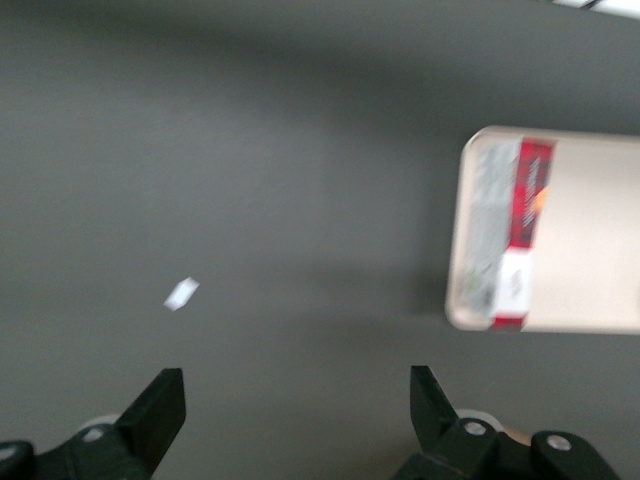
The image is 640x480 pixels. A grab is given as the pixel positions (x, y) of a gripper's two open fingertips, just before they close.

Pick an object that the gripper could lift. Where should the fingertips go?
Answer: [[476, 254], [536, 248]]

